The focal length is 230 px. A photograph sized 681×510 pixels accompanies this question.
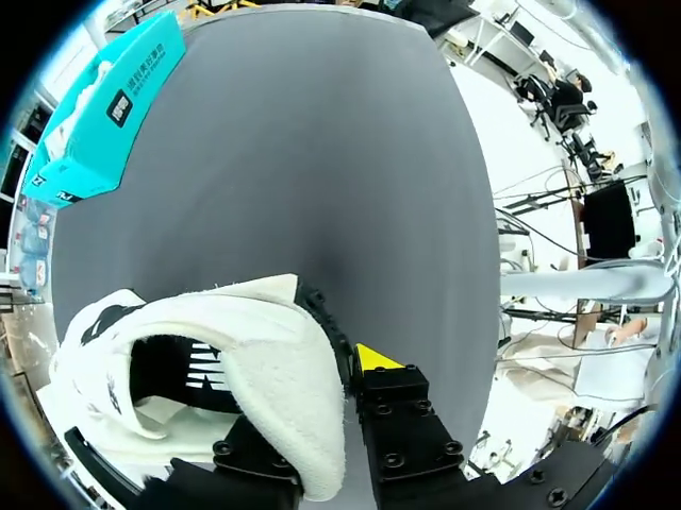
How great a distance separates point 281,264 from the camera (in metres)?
0.272

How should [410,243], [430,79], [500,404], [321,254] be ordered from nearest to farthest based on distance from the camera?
[321,254] → [410,243] → [430,79] → [500,404]

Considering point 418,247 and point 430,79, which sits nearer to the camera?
point 418,247

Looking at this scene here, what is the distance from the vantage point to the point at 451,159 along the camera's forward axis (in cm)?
33.2

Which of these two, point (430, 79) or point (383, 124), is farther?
point (430, 79)

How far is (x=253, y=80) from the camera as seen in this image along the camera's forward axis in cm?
28.2

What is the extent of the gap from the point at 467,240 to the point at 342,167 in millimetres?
229

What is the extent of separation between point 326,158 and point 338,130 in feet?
0.190

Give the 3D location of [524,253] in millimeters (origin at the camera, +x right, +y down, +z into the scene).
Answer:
(1404, -53, 1279)

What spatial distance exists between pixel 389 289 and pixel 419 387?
0.228 metres

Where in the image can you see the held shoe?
(267,352)

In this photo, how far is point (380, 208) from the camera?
0.299 metres

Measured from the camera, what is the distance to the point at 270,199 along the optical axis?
0.275 meters

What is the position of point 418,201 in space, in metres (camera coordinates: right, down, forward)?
(0.118, -0.088, 0.312)

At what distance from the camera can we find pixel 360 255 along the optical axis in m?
0.290

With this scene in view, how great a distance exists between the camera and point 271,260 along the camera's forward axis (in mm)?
270

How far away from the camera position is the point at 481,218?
13.14 inches

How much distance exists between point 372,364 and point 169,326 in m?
0.086
